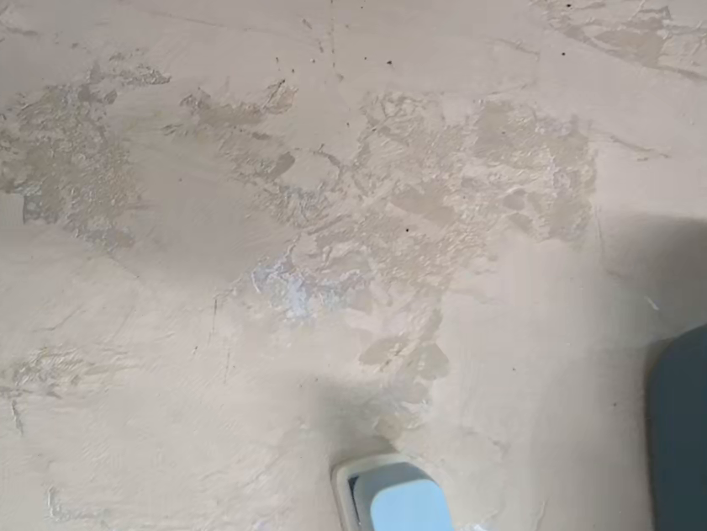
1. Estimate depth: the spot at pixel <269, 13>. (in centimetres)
37.3 centimetres.
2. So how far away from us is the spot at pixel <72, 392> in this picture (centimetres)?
28.8 centimetres.
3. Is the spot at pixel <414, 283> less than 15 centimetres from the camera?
No.
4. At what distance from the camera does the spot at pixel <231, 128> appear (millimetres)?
346 millimetres.
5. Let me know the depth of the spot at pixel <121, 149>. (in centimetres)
33.1 centimetres.
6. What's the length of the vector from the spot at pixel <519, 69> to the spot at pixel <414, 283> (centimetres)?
15.3 centimetres.
